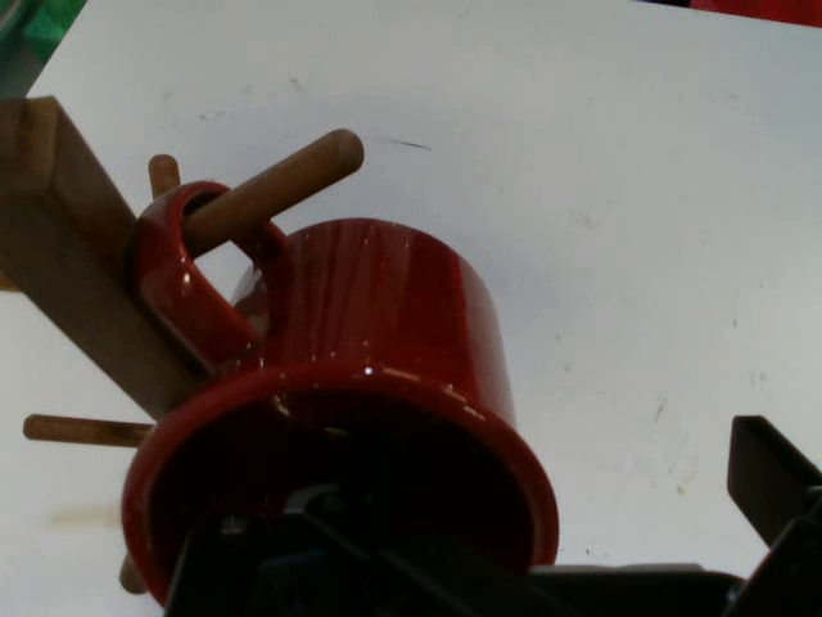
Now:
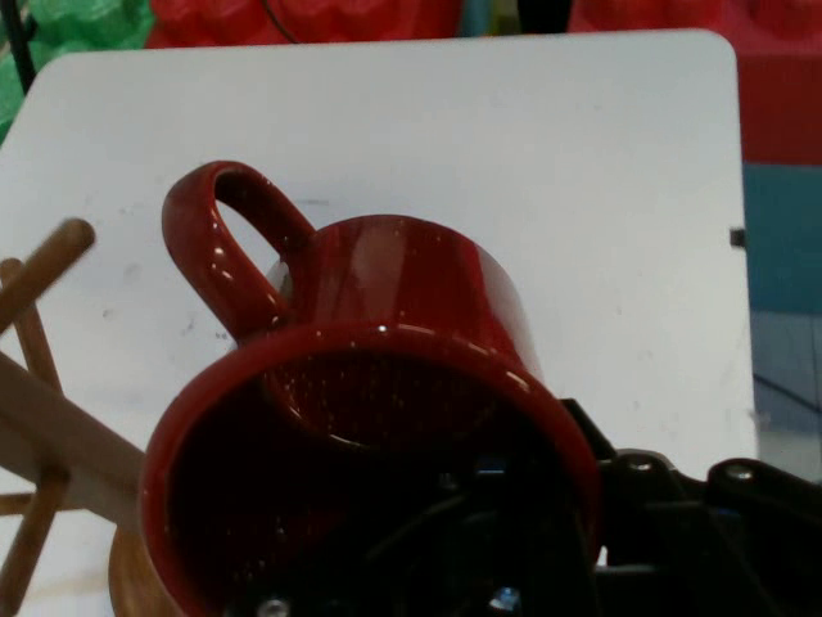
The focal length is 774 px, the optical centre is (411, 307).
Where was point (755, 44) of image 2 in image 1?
out of view
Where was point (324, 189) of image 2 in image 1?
[427, 131]
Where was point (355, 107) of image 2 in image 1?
[469, 48]
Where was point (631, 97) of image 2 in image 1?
[771, 90]
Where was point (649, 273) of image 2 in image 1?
[772, 282]
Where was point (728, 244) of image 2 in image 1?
out of view
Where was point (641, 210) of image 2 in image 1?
[770, 213]
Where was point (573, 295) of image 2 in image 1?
[687, 291]
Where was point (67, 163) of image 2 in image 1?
[149, 54]
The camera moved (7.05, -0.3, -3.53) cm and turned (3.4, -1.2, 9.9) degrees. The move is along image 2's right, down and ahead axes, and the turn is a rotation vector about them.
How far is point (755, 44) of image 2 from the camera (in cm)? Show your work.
In image 1: out of view, so can't triangulate
Depth by eye: about 74.0 cm
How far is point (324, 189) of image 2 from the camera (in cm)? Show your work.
In image 1: (427, 131)
Lens distortion: small
Without the rotation = (427, 131) rotated by (-3.4, 1.2, -9.9) degrees = (417, 177)
Shift in x = 417 - 324 = 93 px
Pixels from centre = 417 - 411 = 6 px
Depth = (focal length * move right - pixels from centre * move ahead) / shift = (774 * 7.05 - 6 * (-3.53)) / 93 = (5456.7 - (-21.18)) / 93 = 5477.88 / 93 = 58.9 cm
